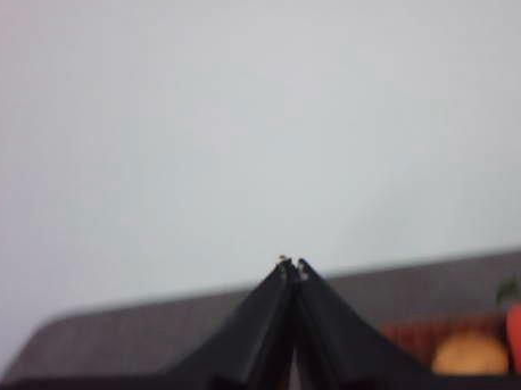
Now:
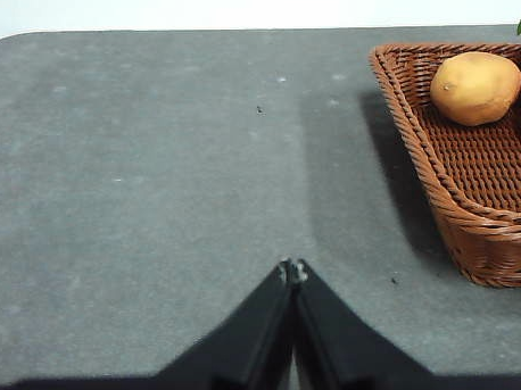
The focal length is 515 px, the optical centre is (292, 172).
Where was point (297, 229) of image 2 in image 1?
out of view
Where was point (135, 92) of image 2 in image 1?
hidden
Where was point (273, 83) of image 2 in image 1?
hidden
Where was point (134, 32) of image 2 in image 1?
[160, 299]
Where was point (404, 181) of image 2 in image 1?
out of view
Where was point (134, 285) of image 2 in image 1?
out of view
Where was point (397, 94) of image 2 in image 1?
out of view
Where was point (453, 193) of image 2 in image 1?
out of view
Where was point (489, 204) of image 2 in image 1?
out of view
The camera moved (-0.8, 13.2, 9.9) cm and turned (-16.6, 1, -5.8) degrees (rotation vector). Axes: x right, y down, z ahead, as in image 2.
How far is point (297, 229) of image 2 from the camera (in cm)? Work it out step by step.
In image 1: out of view, so can't triangulate
Depth by eye ≈ 34.3 cm
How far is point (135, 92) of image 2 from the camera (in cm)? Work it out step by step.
In image 1: hidden, so can't triangulate
Depth by eye ≈ 53.0 cm
